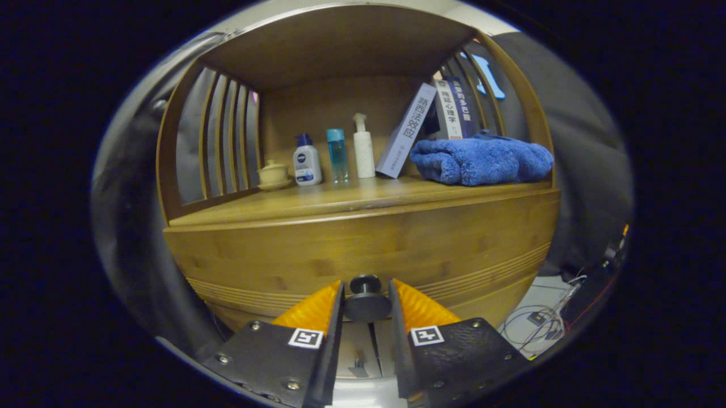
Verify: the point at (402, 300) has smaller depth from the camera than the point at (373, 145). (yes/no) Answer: Yes.
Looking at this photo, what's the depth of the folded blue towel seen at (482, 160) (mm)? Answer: 174 mm.
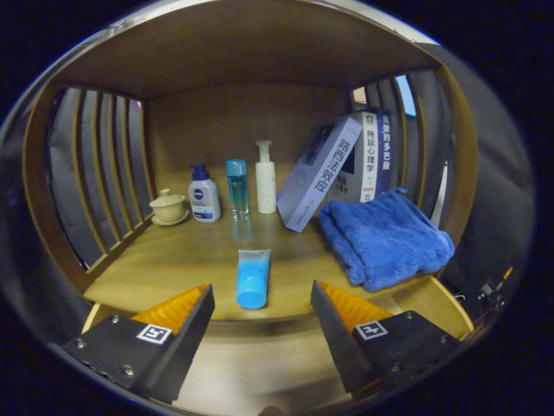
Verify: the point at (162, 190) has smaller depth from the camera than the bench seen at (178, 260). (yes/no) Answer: No.
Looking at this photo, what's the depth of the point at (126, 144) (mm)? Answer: 293 mm.
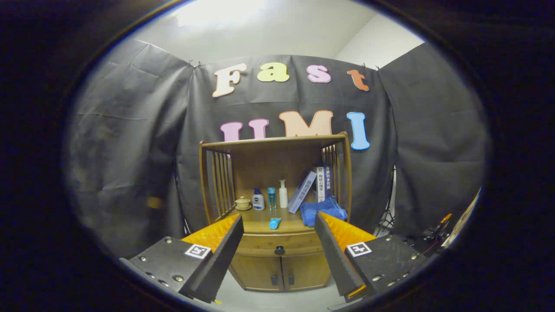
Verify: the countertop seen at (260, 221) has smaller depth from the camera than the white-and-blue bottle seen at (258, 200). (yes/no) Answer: Yes.
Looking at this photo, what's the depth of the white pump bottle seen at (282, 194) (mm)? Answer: 788 mm.
